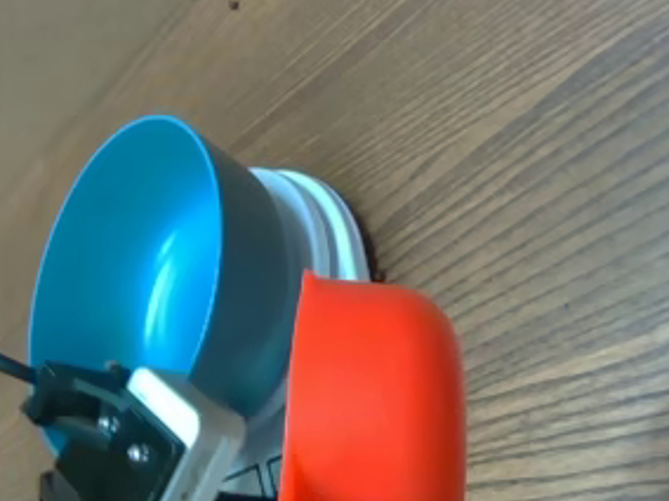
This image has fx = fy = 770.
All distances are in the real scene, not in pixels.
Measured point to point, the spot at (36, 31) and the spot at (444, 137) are 0.383 m apart.
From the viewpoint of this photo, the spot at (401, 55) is 0.408 m away.
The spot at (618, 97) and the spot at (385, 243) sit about 0.123 m from each other.
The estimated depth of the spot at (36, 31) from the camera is 0.600 m.
